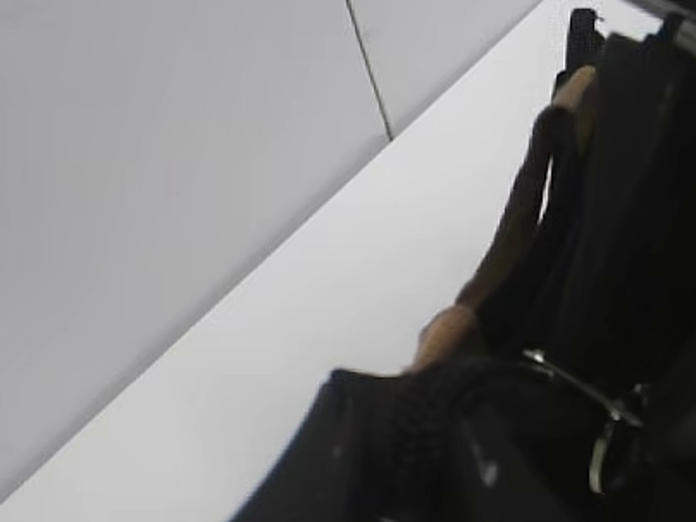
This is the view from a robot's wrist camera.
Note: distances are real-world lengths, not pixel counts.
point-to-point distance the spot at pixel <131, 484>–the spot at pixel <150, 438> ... 1.1 in
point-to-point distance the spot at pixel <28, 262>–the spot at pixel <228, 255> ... 5.0 in
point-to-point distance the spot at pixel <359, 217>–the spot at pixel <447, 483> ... 17.8 in
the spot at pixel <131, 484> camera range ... 17.8 in
